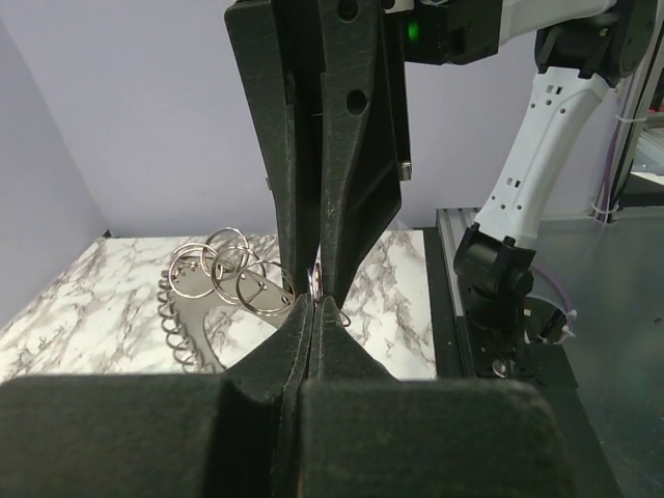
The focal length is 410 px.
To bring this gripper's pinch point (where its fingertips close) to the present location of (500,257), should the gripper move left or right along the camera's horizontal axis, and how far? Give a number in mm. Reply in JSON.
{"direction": "right", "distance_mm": 197}

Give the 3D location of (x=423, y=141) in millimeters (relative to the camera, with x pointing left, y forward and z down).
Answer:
(-163, 744, -206)

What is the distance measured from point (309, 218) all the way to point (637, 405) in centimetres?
48.2

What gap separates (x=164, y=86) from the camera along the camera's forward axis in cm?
73.4

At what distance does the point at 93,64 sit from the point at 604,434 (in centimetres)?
94.4

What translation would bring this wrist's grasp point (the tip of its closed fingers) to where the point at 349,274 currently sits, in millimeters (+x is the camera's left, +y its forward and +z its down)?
(-12, 15, -11)

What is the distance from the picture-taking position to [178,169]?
82.9 centimetres

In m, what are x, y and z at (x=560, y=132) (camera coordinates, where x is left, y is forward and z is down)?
(-0.239, 0.427, -0.129)

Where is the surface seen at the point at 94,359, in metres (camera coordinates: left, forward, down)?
(0.357, 0.599, 0.157)

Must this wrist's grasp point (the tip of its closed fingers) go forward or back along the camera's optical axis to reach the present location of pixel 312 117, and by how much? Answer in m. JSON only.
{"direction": "forward", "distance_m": 0.029}

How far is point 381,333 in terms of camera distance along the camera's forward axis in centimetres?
58.3

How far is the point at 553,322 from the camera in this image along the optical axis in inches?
22.05

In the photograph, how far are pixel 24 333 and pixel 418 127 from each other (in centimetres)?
75.8

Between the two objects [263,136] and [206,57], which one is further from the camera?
[206,57]

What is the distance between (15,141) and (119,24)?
0.909 ft

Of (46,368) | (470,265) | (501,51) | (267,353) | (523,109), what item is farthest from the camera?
(523,109)

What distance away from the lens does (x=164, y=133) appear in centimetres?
78.7

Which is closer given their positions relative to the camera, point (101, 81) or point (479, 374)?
point (479, 374)

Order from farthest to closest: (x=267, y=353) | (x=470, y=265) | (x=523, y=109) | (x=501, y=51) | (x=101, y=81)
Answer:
1. (x=101, y=81)
2. (x=523, y=109)
3. (x=501, y=51)
4. (x=470, y=265)
5. (x=267, y=353)

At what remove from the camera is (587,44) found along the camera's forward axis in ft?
1.303

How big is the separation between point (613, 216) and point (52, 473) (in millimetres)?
882

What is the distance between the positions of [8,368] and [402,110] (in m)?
0.704

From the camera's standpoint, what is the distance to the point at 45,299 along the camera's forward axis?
73.7 cm

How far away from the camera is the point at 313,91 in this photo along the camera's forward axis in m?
0.174

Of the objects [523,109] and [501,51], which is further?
[523,109]

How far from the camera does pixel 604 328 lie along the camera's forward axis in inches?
21.28

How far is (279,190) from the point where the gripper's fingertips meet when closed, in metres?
0.049
